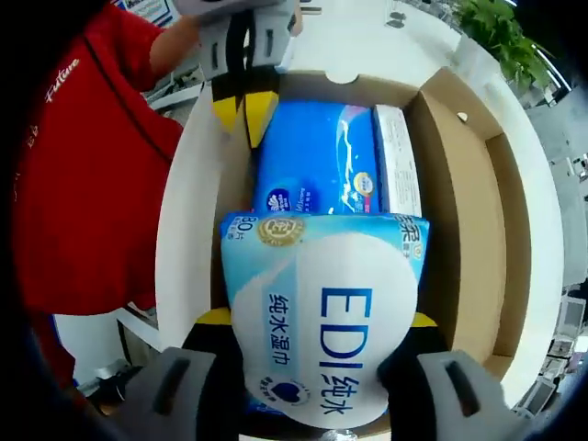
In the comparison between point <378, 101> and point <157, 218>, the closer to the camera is point <378, 101>.
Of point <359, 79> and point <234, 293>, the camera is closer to point <234, 293>.
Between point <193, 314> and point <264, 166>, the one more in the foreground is point <264, 166>.
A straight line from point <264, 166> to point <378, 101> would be 122 millimetres long.
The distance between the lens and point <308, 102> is 151 millimetres.
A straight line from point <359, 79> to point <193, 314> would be 280 millimetres long.
